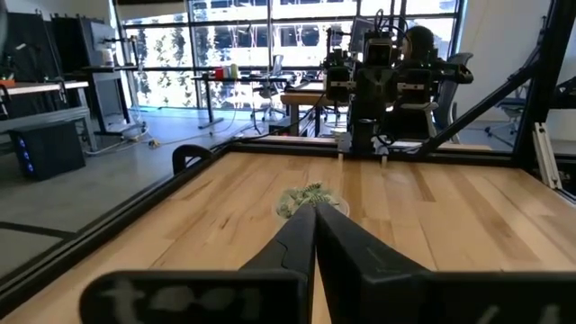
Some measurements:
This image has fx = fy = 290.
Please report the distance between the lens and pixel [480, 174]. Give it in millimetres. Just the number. 648
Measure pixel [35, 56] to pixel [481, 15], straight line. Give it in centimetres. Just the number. 554.1
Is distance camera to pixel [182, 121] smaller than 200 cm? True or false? false
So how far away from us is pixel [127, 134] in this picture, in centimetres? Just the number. 419.6
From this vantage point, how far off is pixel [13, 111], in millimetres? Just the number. 2883
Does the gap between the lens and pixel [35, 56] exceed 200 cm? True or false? true
